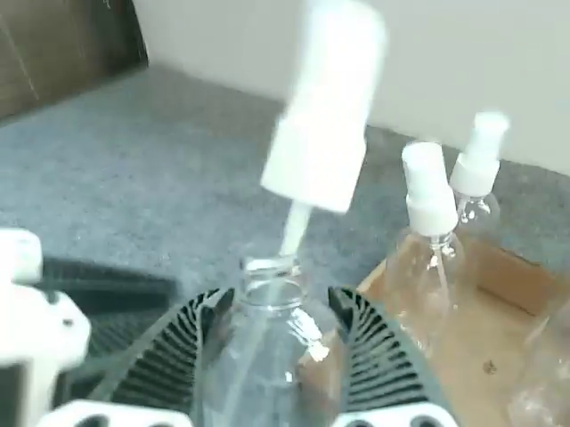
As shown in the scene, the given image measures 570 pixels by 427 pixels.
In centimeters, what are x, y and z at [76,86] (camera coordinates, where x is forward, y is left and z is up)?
(66.8, 36.0, 21.1)

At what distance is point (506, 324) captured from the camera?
0.907 feet

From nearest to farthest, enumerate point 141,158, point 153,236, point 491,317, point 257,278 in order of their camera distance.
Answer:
point 257,278 < point 491,317 < point 153,236 < point 141,158

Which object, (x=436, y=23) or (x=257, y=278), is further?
(x=436, y=23)

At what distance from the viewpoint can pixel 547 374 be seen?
24.9cm

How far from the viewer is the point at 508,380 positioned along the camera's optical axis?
0.247 metres

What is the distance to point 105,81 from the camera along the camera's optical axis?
2.148 ft

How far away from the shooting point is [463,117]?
0.443 metres

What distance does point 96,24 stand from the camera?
660 mm

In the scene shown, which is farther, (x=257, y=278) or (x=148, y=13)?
(x=148, y=13)

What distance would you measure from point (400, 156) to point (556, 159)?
6.01 inches

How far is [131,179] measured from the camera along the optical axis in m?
0.438

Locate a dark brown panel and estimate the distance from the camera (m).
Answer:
(53, 45), 0.623 m

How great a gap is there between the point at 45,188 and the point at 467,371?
437mm

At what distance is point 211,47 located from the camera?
1.983 ft

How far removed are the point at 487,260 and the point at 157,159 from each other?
1.178 ft

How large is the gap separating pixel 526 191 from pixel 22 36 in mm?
696

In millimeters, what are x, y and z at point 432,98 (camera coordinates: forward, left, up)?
(452, -156, 130)
